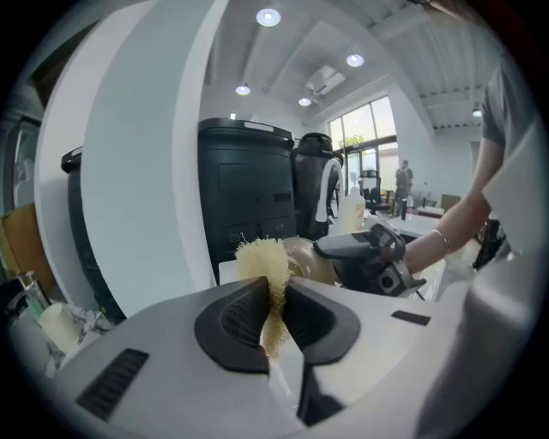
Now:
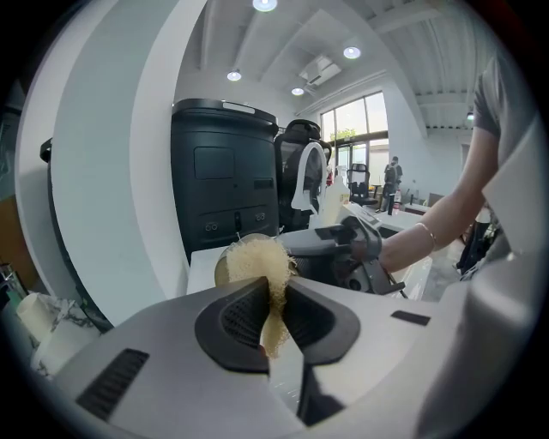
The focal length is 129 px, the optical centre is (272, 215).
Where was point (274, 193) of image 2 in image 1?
[291, 204]
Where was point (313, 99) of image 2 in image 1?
[320, 109]
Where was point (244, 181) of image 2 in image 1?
[264, 194]
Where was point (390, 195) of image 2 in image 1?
[403, 200]
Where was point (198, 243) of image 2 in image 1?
[223, 254]
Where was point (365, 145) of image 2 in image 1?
[374, 150]
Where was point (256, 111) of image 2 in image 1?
[274, 128]
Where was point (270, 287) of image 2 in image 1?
on the gripper
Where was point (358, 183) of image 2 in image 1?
[369, 190]
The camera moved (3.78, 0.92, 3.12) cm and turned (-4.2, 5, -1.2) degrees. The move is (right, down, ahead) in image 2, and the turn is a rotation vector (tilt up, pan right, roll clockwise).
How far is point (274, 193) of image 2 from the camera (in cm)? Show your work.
Match in image 1: (291, 204)
Lens distortion: small
Corrected for the turn = (291, 204) rotated by (4.2, -5, 1.2) degrees = (280, 195)
Parallax in x = 280 − 274 = 6 px, too small to triangulate
Estimated depth ≈ 66.2 cm
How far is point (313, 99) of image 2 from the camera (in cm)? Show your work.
Match in image 1: (320, 109)
Lens distortion: too large to triangulate
Estimated depth ≈ 451.4 cm
